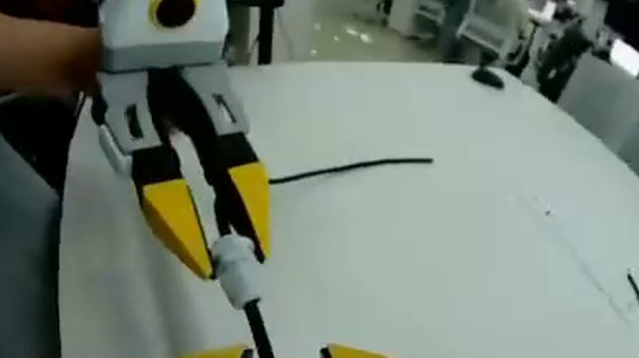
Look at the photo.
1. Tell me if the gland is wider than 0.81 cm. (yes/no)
yes
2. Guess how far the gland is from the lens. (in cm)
14.7 cm
